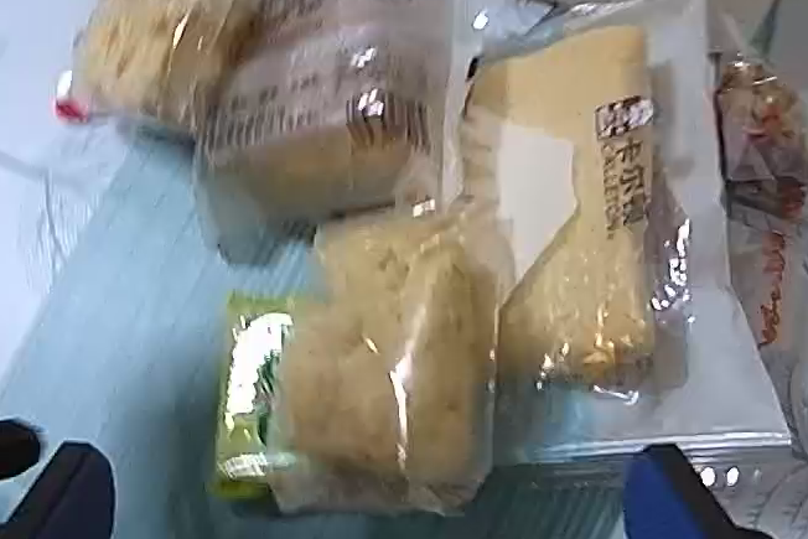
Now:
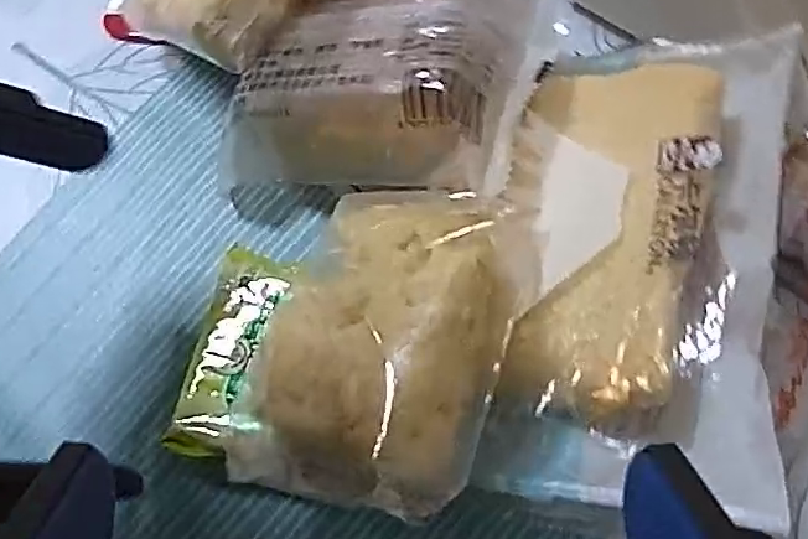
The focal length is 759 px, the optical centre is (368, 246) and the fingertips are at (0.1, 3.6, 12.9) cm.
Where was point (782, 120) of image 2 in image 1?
[707, 57]
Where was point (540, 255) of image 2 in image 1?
[509, 242]
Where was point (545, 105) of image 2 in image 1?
[483, 97]
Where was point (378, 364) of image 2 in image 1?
[384, 380]
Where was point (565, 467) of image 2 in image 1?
[578, 429]
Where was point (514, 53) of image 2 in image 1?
[442, 57]
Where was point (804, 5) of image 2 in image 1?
out of view
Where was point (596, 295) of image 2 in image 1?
[568, 268]
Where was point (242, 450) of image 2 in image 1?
[284, 483]
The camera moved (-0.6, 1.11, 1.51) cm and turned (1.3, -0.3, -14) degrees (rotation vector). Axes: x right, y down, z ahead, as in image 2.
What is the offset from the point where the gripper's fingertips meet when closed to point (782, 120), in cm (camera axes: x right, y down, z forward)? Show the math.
In image 1: (707, 57)
Lens distortion: too large to triangulate
Depth ≈ 18.3 cm
Right of the camera ≈ 11.3 cm
Down from the camera ≈ -3.4 cm
Offset = (right, down, depth) − fingertips = (11.3, -3.4, 18.3) − (0.1, 3.6, 12.9) = (11.2, -7.0, 5.4) cm
Is that point where the fingertips would close? no
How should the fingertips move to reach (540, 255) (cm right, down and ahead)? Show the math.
In image 1: (509, 242)
Lens distortion: small
With the camera's turn undone = (509, 242) rotated by (-1.3, 0.3, 14) degrees = (508, 294)
Shift in y = 294 − 255 = 39 px
Pixels from centre = 294 − 246 = 48 px
Depth = (focal length × move down − pixels from centre × move ahead) ÷ shift = (759 × 1.11 − 48 × 1.51) ÷ 39 = (842.49 − 72.48) ÷ 39 = 770.01 ÷ 39 = 19.7 cm
Right of the camera ≈ 4.6 cm
Down from the camera ≈ 0.3 cm
Offset = (right, down, depth) − fingertips = (4.6, 0.3, 19.7) − (0.1, 3.6, 12.9) = (4.5, -3.3, 6.8) cm
Is that point where the fingertips would close? no
